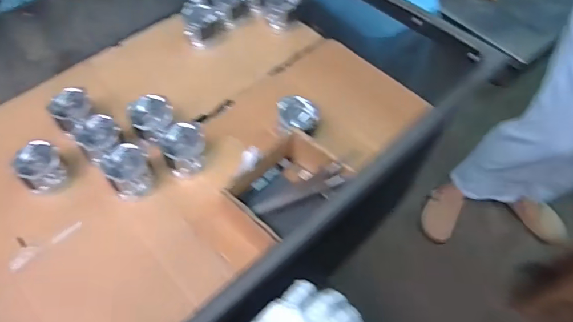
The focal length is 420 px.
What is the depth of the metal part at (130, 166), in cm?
81.3
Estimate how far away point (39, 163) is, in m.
0.780
